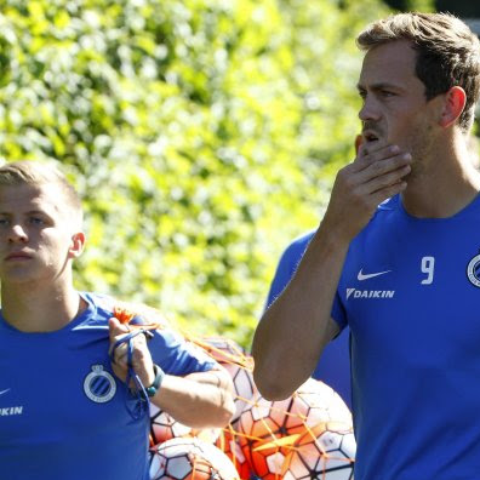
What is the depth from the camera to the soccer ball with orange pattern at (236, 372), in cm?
1117.2
